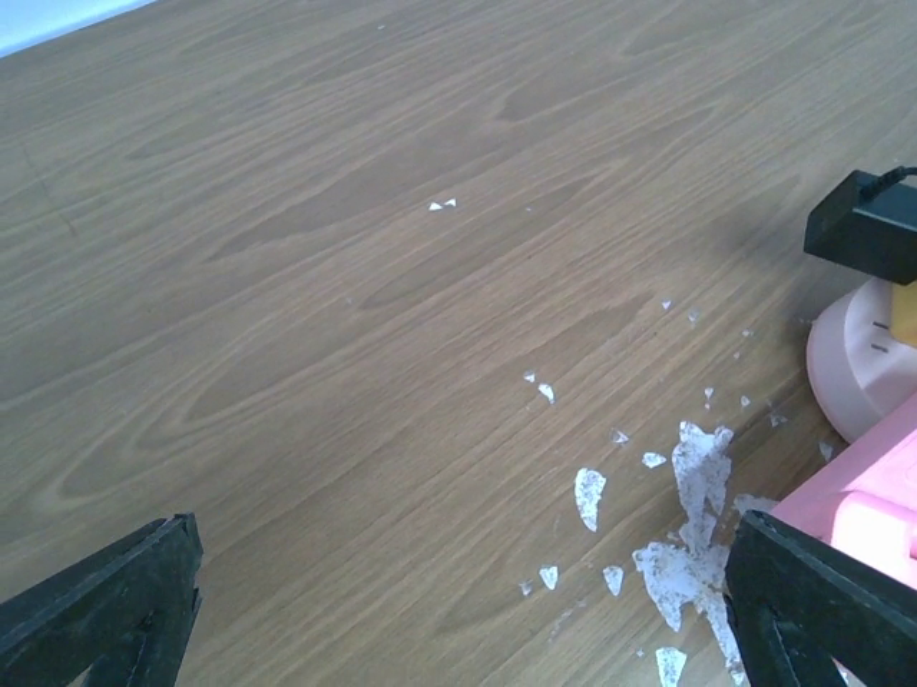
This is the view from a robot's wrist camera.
Q1. If the gripper slid straight sideways into the black plug, which side of the black plug, as the camera sees it, would not take the hit, left or right?
A1. Right.

Q2. Would swinging the camera left bring the black plug closer to the middle of the image?
A2. No.

